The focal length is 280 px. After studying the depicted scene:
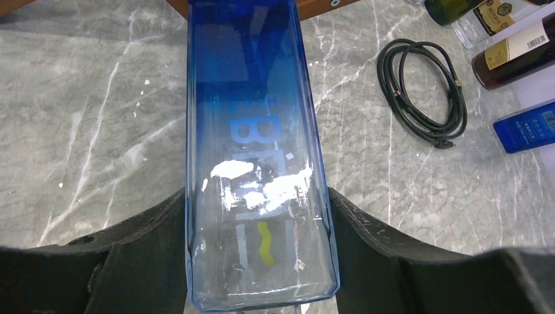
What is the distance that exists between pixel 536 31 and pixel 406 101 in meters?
0.27

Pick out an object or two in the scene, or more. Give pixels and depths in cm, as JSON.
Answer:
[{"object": "bottle", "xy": [255, 150], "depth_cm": 12.6}]

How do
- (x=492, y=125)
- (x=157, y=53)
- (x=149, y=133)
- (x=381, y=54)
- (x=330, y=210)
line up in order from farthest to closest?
(x=492, y=125) → (x=381, y=54) → (x=157, y=53) → (x=149, y=133) → (x=330, y=210)

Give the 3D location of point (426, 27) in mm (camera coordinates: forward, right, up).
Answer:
(472, 253, 222)

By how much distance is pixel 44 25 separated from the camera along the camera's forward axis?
7.82 inches

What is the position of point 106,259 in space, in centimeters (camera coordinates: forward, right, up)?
(6.1, -3.7, -2.2)

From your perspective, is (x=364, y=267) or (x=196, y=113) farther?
(x=196, y=113)

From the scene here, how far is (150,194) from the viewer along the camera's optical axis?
7.90 inches

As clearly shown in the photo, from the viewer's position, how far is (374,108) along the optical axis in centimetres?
34.5

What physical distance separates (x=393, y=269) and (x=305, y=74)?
0.11 metres

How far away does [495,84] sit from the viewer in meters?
0.50

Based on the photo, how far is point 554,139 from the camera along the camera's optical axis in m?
0.43

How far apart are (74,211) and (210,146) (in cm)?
11.8

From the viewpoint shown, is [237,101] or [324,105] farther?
[324,105]

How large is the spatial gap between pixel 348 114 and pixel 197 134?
0.23m

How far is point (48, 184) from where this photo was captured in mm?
175

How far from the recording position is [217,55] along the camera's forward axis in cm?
14.2

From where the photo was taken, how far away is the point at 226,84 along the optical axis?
0.14 metres
